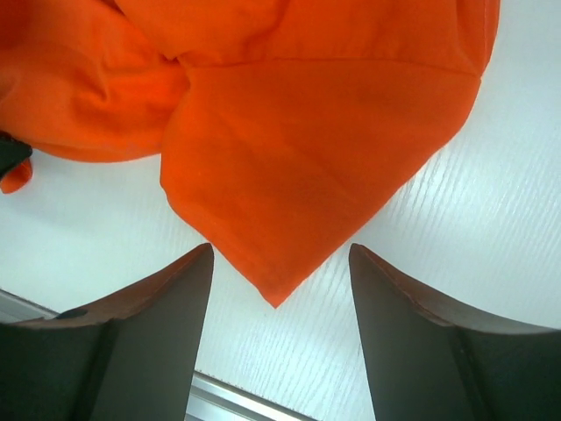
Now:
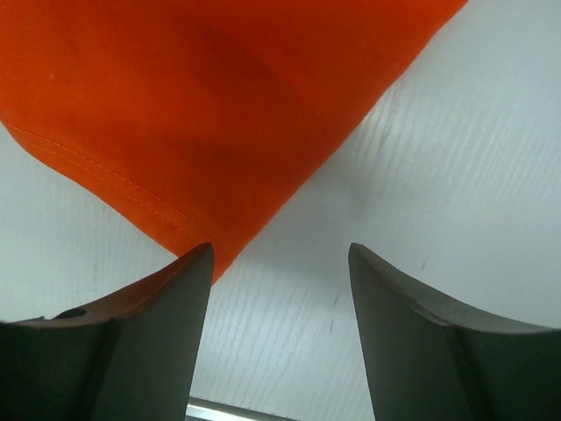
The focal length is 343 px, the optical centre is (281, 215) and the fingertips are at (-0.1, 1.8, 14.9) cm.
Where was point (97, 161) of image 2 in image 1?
[214, 221]
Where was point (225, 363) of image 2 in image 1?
[278, 370]
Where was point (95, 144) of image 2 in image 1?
[212, 212]
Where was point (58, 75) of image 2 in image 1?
[202, 173]
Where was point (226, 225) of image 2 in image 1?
[288, 267]
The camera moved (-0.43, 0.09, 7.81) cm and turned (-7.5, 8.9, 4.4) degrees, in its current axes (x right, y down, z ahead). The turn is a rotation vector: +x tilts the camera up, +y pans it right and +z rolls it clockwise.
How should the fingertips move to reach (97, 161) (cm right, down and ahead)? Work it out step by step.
Match in image 1: (214, 221)
Lens distortion: small
With the camera's turn undone = (214, 221) rotated by (7.5, -8.9, -4.4) degrees = (155, 183)
Shift in x = 155 - 97 = 58 px
Pixels from centre = 155 - 281 = -126 px
Depth = (focal length · move right - pixels from centre · move ahead) / shift = (343 · (-0.43) - (-126) · 7.81) / 58 = (-147.49 - (-984.06)) / 58 = 836.57 / 58 = 14.4 cm
Right of the camera = (x - centre x) · depth / focal length = (97 - 281) · 14.4 / 343 = -7.7 cm
Down from the camera = (y - centre y) · depth / focal length = (161 - 215) · 14.4 / 343 = -2.3 cm
From the fingertips = (right, down, depth) - fingertips = (-7.7, -2.3, 14.4) - (-0.1, 1.8, 14.9) = (-7.6, -4.1, -0.5) cm
Between the fingers? no
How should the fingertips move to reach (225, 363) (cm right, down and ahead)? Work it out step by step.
Match in image 1: (278, 370)
Lens distortion: small
With the camera's turn undone = (278, 370) rotated by (7.5, -8.9, -4.4) degrees = (236, 322)
Shift in y = 322 - 363 = -41 px
Pixels from centre = 322 - 215 = 107 px
Depth = (focal length · move down - pixels from centre · move ahead) / shift = (343 · 0.09 - 107 · 7.81) / (-41) = (30.87 - 835.67) / (-41) = -804.8 / (-41) = 19.6 cm
Right of the camera = (x - centre x) · depth / focal length = (225 - 281) · 19.6 / 343 = -3.2 cm
Down from the camera = (y - centre y) · depth / focal length = (363 - 215) · 19.6 / 343 = 8.5 cm
From the fingertips = (right, down, depth) - fingertips = (-3.2, 8.5, 19.6) - (-0.1, 1.8, 14.9) = (-3.1, 6.7, 4.7) cm
Between the fingers? no
